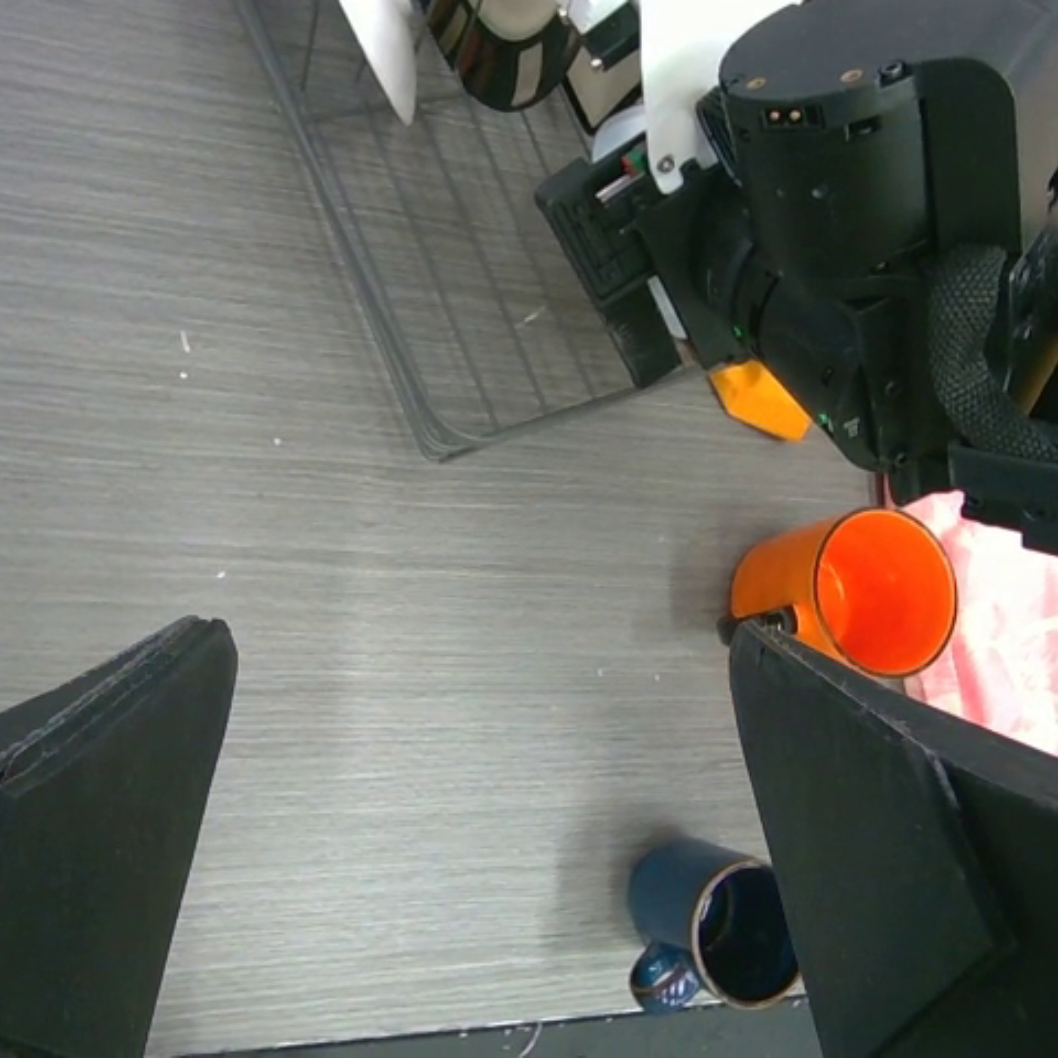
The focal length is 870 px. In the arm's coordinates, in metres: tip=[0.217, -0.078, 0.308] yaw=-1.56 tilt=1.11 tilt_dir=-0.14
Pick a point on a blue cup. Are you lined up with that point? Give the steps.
Blue cup: pixel (682, 902)
Where the gripper would land, going straight down: (308, 690)
Error right in the image: about 0.166 m
Error up in the image: about -0.096 m
Image right, in the arm's axes = (cos(yaw), sin(yaw)) = (cos(-1.56), sin(-1.56)) = (0.011, -1.000)
Image up, in the arm's axes = (-sin(yaw), cos(yaw)) = (1.000, 0.011)
Move = error right * image right + error up * image up = 0.166 * (0.011, -1.000) + (-0.096) * (1.000, 0.011) = (-0.094, -0.167) m
Goal = tip + move = (0.217, -0.078) + (-0.094, -0.167) = (0.123, -0.245) m
Length of the move = sqrt((-0.094)^2 + (-0.167)^2) = 0.192 m
Lined up (within 0.02 m)? 0.192 >= 0.02, so no
